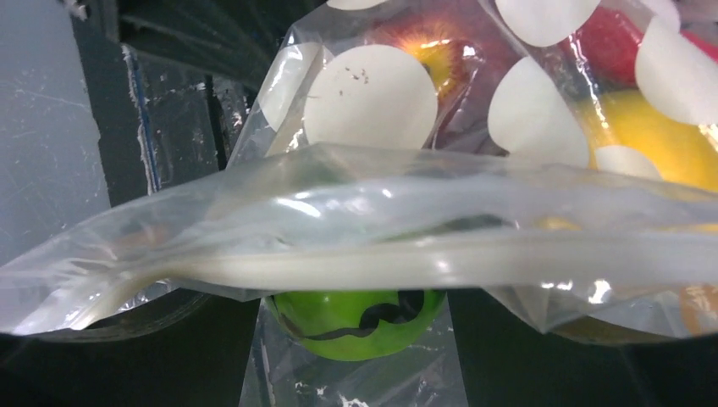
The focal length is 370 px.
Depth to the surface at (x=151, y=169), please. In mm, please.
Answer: 285 mm.
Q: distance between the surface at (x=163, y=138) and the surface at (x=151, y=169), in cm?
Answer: 2.8 cm.
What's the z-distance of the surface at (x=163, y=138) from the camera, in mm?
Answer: 277 mm.
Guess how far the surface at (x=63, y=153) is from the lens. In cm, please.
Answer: 32.1 cm.
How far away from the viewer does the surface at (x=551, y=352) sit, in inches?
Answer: 2.6 in.
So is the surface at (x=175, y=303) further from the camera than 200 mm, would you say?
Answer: No.
